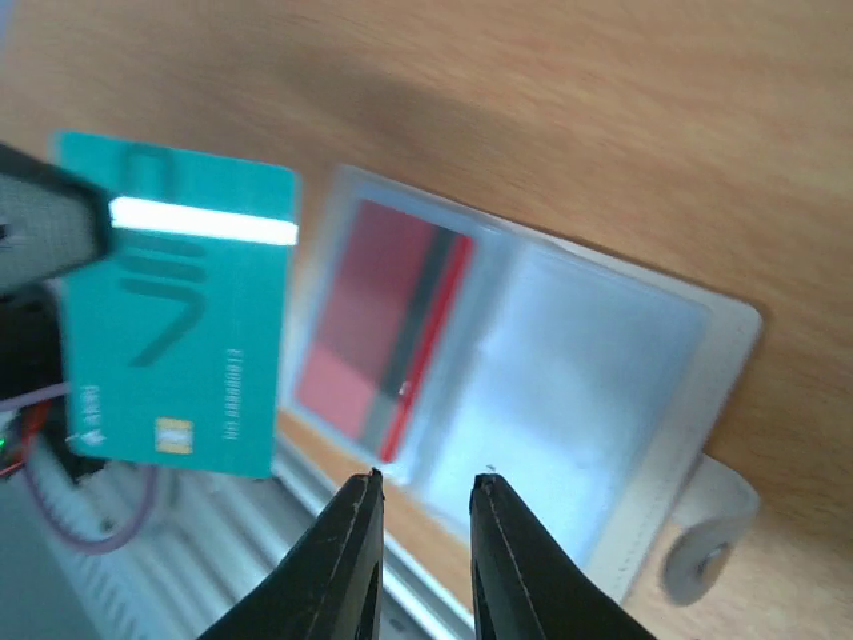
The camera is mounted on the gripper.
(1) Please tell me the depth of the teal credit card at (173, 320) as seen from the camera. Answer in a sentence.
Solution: The teal credit card at (173, 320) sits 12.8 cm from the camera.
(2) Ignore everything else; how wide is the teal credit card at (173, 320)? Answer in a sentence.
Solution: A grasp on the teal credit card at (173, 320) requires a jaw opening of about 5.3 cm.
